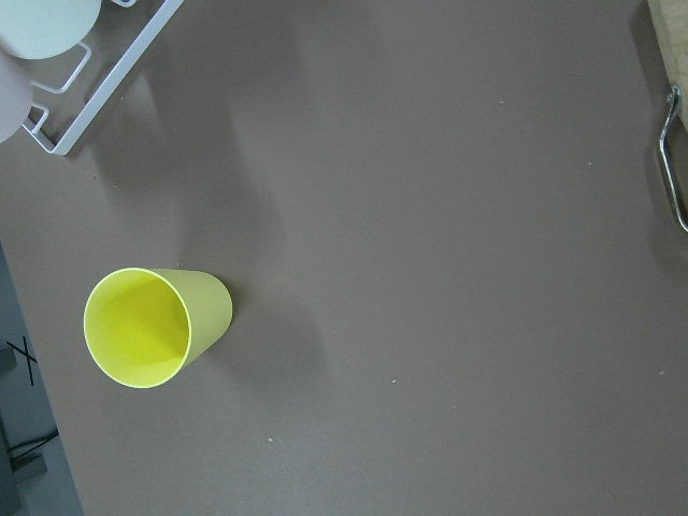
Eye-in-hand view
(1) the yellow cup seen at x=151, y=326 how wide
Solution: 9.6 cm
